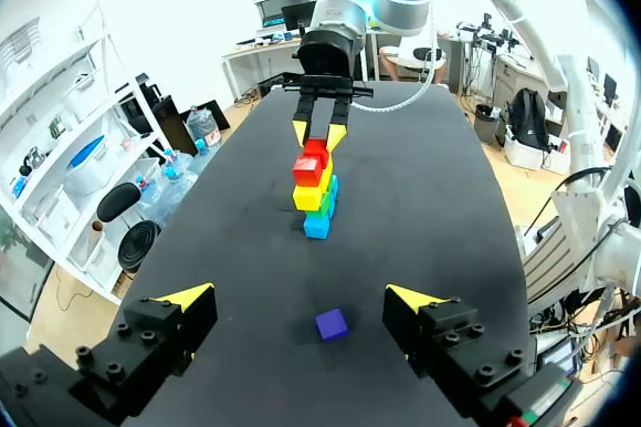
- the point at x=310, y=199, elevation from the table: 8 centimeters
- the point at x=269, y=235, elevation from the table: 0 centimeters
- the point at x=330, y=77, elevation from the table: 19 centimeters
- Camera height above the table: 30 centimeters
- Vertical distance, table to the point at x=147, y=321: 24 centimeters
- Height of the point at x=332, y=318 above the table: 3 centimeters
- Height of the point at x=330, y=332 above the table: 3 centimeters
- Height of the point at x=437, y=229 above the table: 0 centimeters
